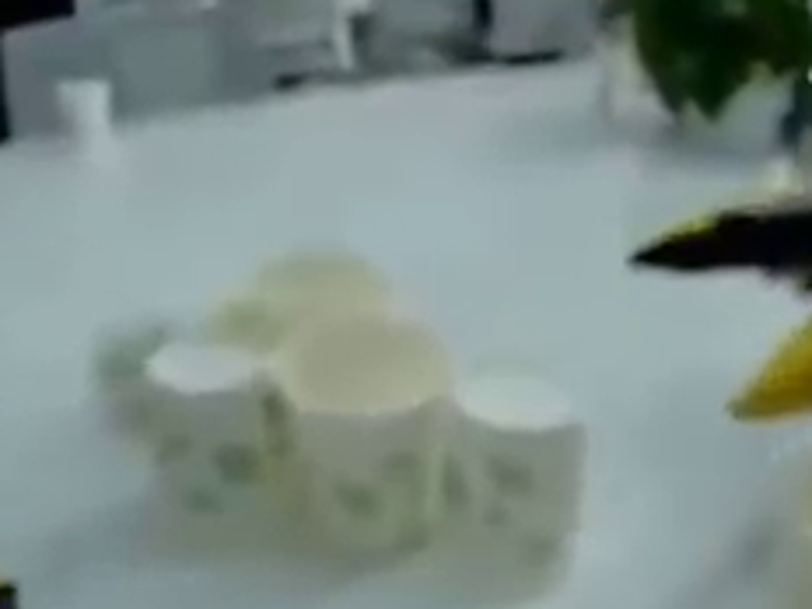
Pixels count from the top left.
Which is closer: the paper cup at (358, 372), the green plant at (715, 26)?
Answer: The paper cup
